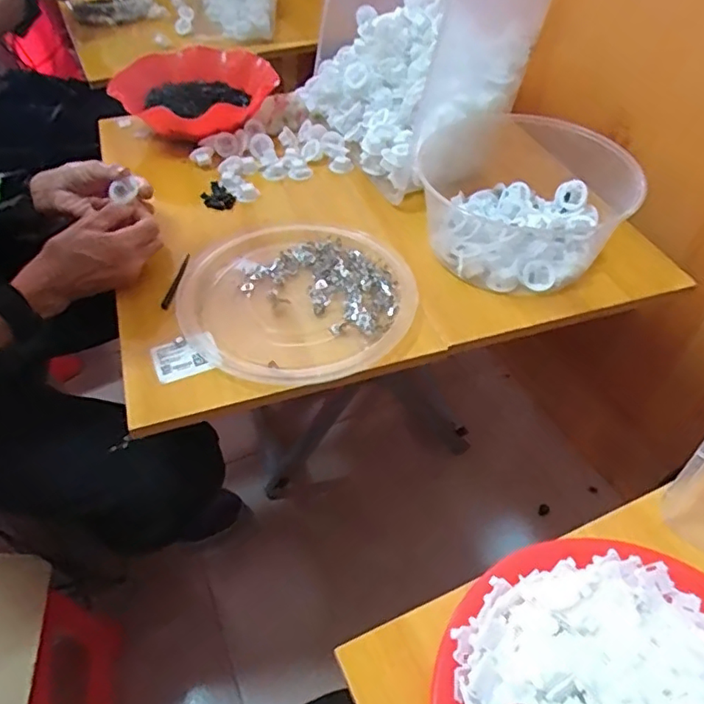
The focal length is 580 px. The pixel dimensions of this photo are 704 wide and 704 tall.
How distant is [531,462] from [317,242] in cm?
67.5

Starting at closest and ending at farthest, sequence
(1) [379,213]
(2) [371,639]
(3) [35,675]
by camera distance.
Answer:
(2) [371,639], (3) [35,675], (1) [379,213]

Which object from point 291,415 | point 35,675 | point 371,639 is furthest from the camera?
point 291,415

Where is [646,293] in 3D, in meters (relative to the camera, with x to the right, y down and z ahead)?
(0.307, -0.061, 0.609)

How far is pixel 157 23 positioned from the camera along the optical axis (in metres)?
1.277

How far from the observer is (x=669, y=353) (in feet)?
2.653

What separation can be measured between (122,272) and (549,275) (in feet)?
1.421

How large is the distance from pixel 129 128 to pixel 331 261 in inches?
18.23

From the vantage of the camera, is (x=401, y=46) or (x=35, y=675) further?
(x=401, y=46)

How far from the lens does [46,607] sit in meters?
0.616

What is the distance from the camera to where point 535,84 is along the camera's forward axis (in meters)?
0.897

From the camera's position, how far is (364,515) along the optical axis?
1.021 metres

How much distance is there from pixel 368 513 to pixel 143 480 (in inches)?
20.45

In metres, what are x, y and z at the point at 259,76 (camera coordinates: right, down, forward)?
(-0.138, -0.411, 0.871)

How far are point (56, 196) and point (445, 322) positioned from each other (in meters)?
0.461

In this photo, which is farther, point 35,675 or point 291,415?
point 291,415

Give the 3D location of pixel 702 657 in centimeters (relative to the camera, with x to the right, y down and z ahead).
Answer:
(20.9, 18.2, 34.9)

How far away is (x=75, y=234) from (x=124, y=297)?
0.283ft

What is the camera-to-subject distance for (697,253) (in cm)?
72.2

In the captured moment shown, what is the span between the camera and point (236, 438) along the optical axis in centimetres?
103.0

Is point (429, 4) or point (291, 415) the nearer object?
point (429, 4)

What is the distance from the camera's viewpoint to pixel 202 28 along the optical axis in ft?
4.055

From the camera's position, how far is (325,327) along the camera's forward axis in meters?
0.580
